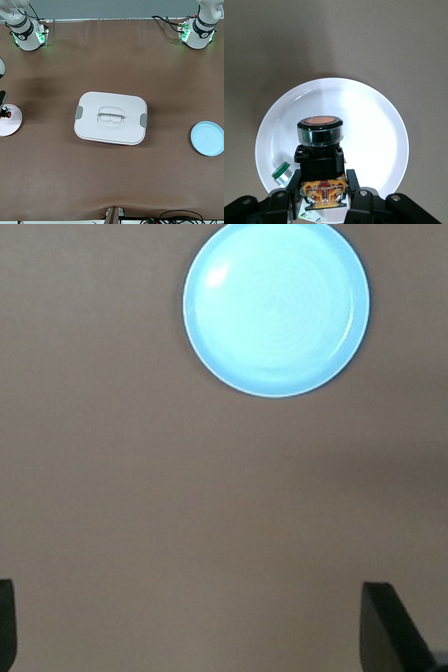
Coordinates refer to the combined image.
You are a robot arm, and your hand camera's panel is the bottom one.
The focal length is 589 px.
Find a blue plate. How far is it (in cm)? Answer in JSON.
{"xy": [276, 302], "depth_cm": 59.9}
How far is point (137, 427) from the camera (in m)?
0.636
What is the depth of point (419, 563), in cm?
63.3
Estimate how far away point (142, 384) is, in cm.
62.9
